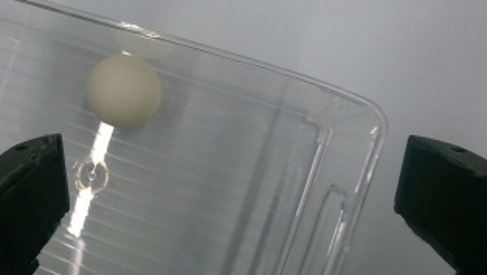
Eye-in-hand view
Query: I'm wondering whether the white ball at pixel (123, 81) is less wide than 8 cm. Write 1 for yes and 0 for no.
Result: 1
